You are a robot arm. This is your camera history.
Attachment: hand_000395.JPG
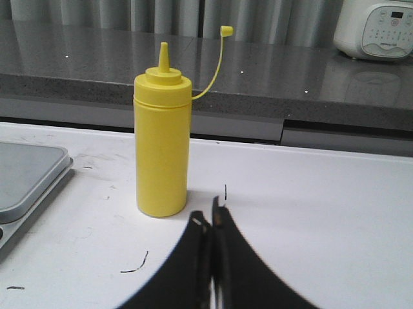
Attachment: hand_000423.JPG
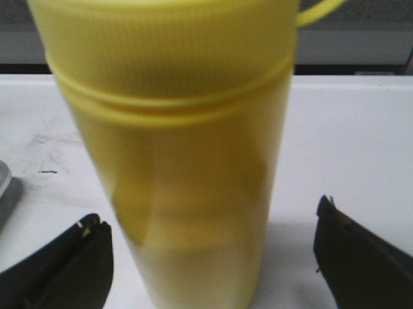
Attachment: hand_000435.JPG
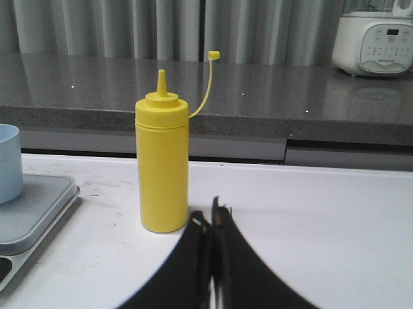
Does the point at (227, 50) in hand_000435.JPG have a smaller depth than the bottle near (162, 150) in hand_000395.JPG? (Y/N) N
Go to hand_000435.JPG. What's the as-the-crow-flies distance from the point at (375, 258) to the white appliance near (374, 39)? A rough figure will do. 0.71 m
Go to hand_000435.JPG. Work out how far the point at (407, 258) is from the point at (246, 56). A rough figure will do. 0.89 m
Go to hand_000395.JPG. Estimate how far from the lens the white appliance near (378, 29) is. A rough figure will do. 0.87 m
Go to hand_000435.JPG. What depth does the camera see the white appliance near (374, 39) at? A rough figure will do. 0.88 m
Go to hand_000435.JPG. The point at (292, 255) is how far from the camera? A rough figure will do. 0.38 m
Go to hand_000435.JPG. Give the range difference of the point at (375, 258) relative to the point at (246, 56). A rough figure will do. -0.76 m
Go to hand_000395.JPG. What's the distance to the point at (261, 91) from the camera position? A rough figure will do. 0.58 m
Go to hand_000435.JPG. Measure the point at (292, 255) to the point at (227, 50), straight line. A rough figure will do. 0.92 m
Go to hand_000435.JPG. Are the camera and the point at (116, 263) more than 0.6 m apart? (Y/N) N
